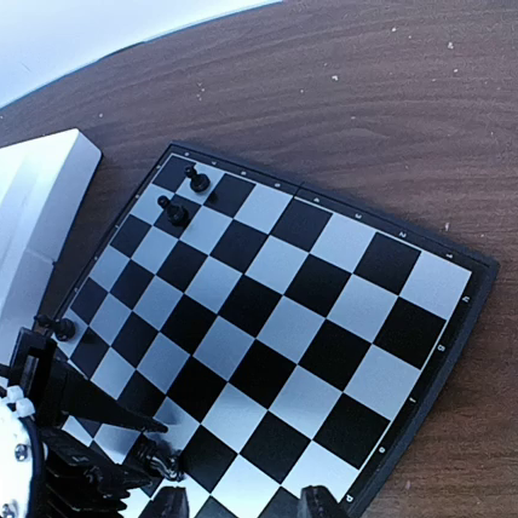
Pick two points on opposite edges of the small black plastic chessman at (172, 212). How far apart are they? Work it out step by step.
Actual span ≈ 2.8 cm
Endpoints: (157, 202), (188, 222)
Span in the image = √((188 - 157)² + (222 - 202)²) = 37 px
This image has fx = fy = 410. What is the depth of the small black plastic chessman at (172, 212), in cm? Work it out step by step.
Distance from the camera = focal length · actual span / span in the image = 410 · 2.8 / 37 = 31.0 cm
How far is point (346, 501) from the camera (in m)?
0.19
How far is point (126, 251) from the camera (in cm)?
32.1
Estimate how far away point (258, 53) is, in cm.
37.5
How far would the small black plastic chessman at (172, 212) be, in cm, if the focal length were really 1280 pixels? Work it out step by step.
Distance from the camera = focal length · actual span / span in the image = 1280 · 2.8 / 37 = 96.9 cm
